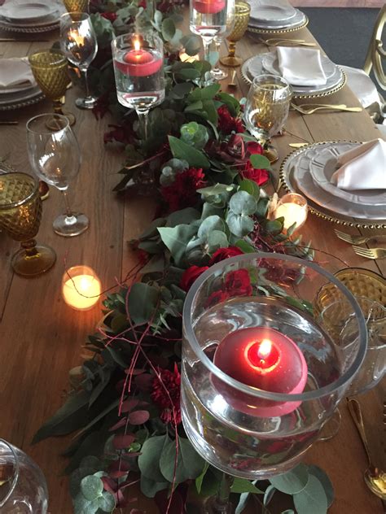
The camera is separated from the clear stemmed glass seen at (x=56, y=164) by 1.2 m.
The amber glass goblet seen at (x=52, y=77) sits 1.5 m from the camera.
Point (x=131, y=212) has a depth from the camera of 1.3 m.
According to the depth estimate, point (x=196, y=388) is 0.9 m from the camera.
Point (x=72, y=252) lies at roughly 1.3 m from the camera.
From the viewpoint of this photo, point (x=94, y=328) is 1.1 m away.
